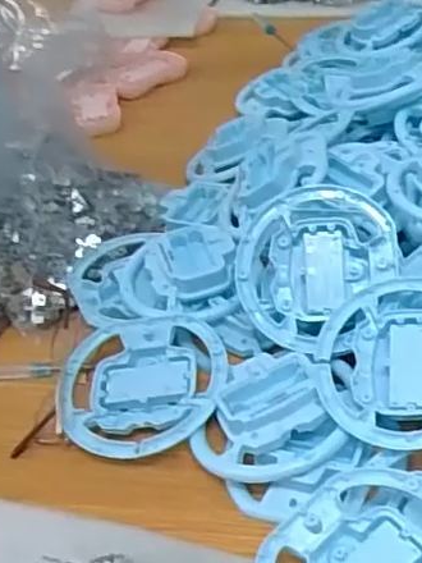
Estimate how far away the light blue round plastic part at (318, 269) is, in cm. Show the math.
Endpoints: (250, 321), (378, 203)
Real span ≈ 11.2 cm
Span in pixels = √((378 - 250)² + (321 - 203)²) = 174 px
Focal length ≈ 730 px
Distance from the camera = focal length × real span / span in pixels = 730 × 11.2 / 174 = 47.0 cm
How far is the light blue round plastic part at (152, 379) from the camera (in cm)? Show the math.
Endpoints: (59, 381), (225, 381)
Real span ≈ 10.6 cm
Span in pixels = 225 - 59 = 166 px
Distance from the camera = focal length × real span / span in pixels = 730 × 10.6 / 166 = 46.6 cm
